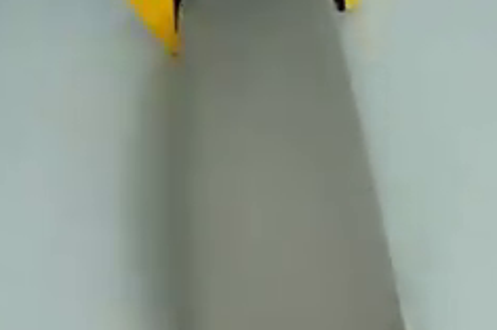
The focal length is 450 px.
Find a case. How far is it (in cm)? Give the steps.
Pixel: (274, 215)
Opposite edges: (175, 256), (384, 231)
Size in pixels = sqrt((384 - 175)^2 + (256 - 231)^2) = 210 px
Real size: about 5.2 cm
Depth = focal length * real size / size in pixels = 450 * 5.2 / 210 = 11.1 cm
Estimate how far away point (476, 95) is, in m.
0.167
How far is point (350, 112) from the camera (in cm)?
12.5
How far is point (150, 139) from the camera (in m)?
0.156
